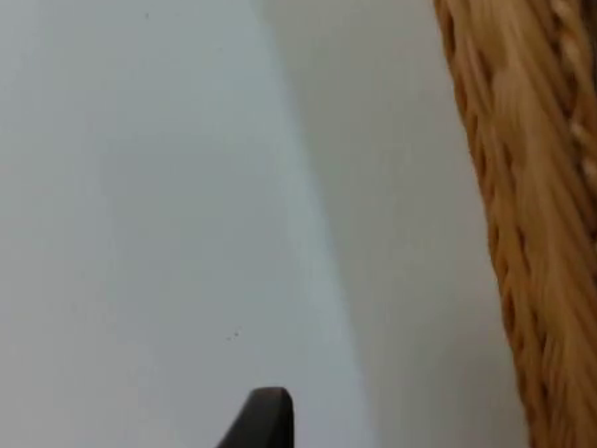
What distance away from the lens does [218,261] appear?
0.215m

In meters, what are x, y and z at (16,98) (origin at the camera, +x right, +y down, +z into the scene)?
(-0.065, -0.029, 0.193)

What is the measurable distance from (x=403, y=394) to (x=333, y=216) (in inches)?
2.19

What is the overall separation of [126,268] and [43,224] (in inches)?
0.89

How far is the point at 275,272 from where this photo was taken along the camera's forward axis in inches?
8.70

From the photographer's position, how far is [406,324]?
9.22 inches

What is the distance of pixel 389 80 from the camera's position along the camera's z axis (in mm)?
231

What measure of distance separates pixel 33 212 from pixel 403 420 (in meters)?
0.117

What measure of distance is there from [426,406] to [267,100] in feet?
0.327

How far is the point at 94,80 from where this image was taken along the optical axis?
0.200 m

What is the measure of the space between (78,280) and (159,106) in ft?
0.155

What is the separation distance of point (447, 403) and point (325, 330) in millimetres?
45

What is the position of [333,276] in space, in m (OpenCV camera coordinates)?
(0.010, 0.015, 0.226)

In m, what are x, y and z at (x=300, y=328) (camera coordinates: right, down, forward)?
(0.001, 0.029, 0.224)

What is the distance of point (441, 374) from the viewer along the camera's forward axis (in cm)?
23.9

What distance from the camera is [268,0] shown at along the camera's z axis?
0.711 feet

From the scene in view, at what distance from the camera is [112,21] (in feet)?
0.659

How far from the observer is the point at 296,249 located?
223 mm
